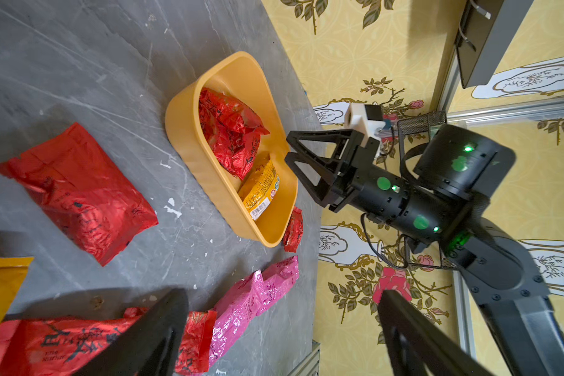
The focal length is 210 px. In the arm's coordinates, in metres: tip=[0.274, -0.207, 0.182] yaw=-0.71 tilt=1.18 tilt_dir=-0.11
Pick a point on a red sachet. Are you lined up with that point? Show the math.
Red sachet: at (91, 201)
Spot straight below the gripper: (98, 258)
Gap right in the picture ≈ -0.013 m
Gap up in the picture ≈ 0.043 m
Picture right, in the arm's axes = (cos(yaw), sin(yaw)) = (cos(-0.71), sin(-0.71)) = (0.758, -0.652)
Picture up, in the arm's axes = (-sin(yaw), cos(yaw)) = (0.652, 0.758)
Move = gap right × picture right + gap up × picture up = -0.013 × (0.758, -0.652) + 0.043 × (0.652, 0.758) = (0.018, 0.041) m
New position = tip + move = (0.274, -0.207) + (0.018, 0.041) = (0.292, -0.166) m
Length of the move = √(0.018² + 0.041²) = 0.045 m
Lined up (within 0.02 m)? 0.045 ≥ 0.02, so no
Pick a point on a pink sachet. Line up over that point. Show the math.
Pink sachet: at (254, 294)
Spot straight below the gripper: (98, 258)
Gap right in the picture ≈ 0.186 m
Gap up in the picture ≈ -0.087 m
Picture right, in the arm's axes = (cos(yaw), sin(yaw)) = (cos(-0.71), sin(-0.71)) = (0.758, -0.652)
Picture up, in the arm's axes = (-sin(yaw), cos(yaw)) = (0.652, 0.758)
Move = gap right × picture right + gap up × picture up = 0.186 × (0.758, -0.652) + (-0.087) × (0.652, 0.758) = (0.084, -0.187) m
New position = tip + move = (0.274, -0.207) + (0.084, -0.187) = (0.358, -0.394) m
Length of the move = √(0.084² + (-0.187)²) = 0.205 m
Lined up before moving (within 0.02 m)? 0.205 ≥ 0.02, so no
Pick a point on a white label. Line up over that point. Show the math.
White label: at (258, 210)
Spot straight below the gripper: (98, 258)
Gap right in the picture ≈ 0.215 m
Gap up in the picture ≈ 0.028 m
Picture right, in the arm's axes = (cos(yaw), sin(yaw)) = (cos(-0.71), sin(-0.71)) = (0.758, -0.652)
Picture up, in the arm's axes = (-sin(yaw), cos(yaw)) = (0.652, 0.758)
Move = gap right × picture right + gap up × picture up = 0.215 × (0.758, -0.652) + 0.028 × (0.652, 0.758) = (0.181, -0.119) m
New position = tip + move = (0.274, -0.207) + (0.181, -0.119) = (0.455, -0.326) m
Length of the move = √(0.181² + (-0.119)²) = 0.217 m
Lined up before moving (within 0.02 m)? 0.217 ≥ 0.02, so no
